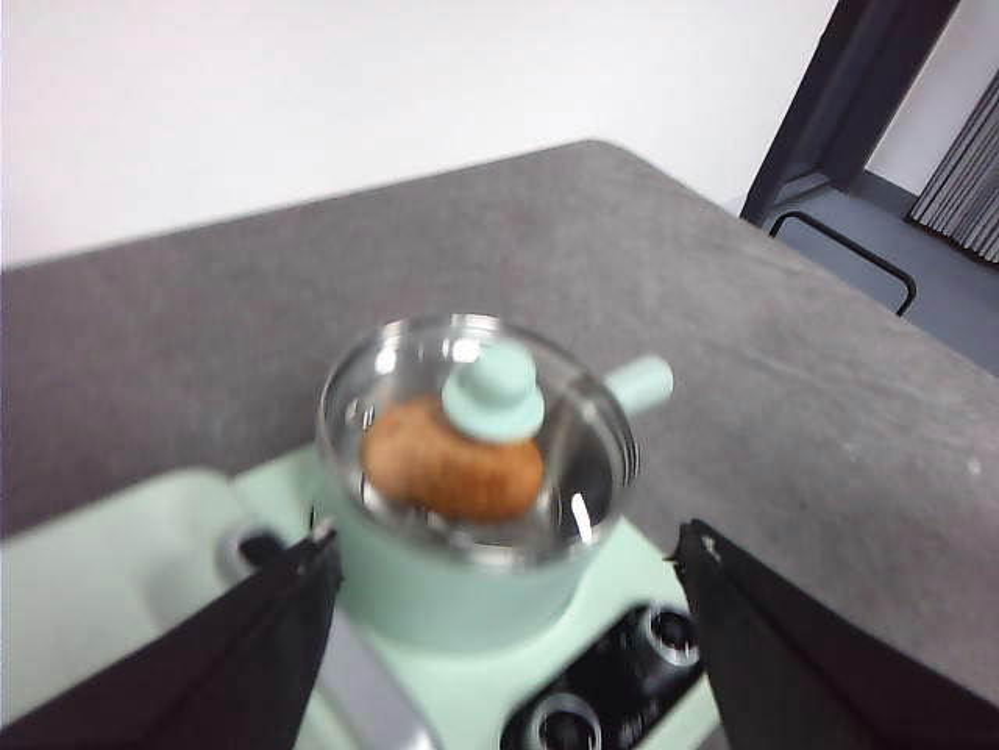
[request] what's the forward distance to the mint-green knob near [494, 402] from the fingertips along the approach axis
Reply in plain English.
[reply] 190 millimeters from the fingertips.
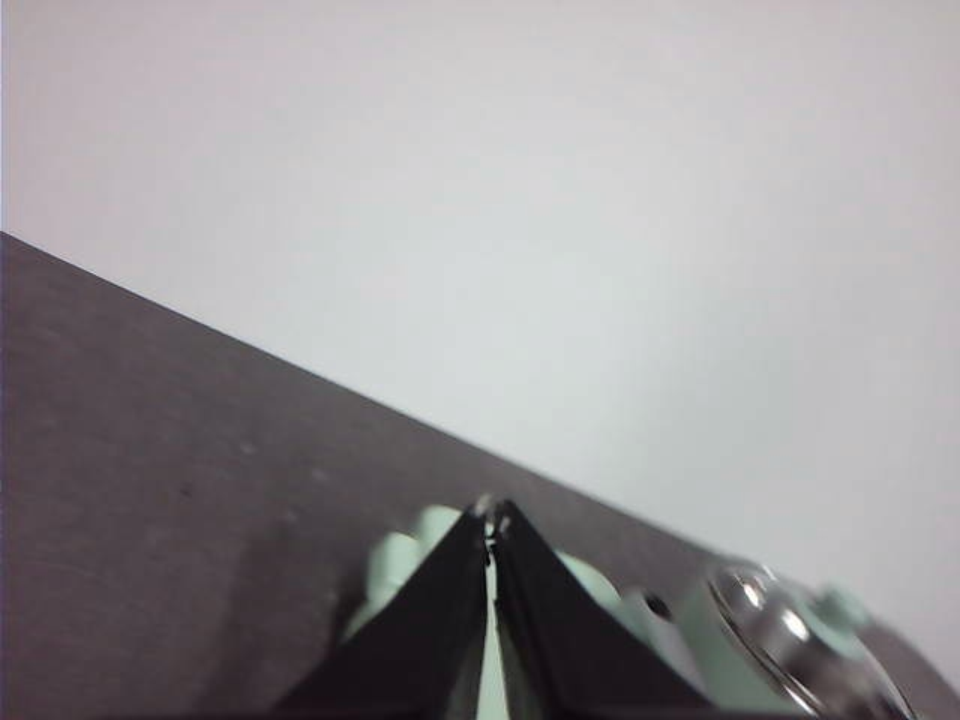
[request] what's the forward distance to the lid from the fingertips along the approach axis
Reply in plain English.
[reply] 250 millimeters from the fingertips.
